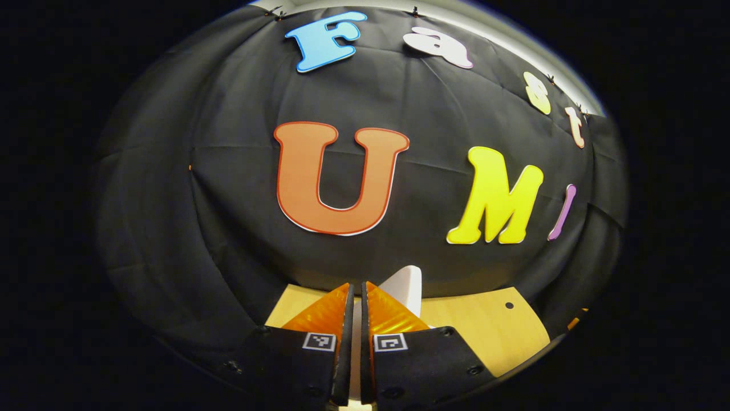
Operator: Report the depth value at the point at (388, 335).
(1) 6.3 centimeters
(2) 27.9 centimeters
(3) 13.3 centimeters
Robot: 1
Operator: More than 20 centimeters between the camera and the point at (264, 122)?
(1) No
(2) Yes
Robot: 2
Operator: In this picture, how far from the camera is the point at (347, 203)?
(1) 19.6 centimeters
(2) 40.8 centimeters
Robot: 2
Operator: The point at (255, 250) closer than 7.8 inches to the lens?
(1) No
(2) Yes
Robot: 1
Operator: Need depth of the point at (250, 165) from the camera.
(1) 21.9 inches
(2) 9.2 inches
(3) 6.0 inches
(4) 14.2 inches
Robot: 4
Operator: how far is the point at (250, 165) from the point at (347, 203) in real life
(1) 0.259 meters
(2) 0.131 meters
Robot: 1
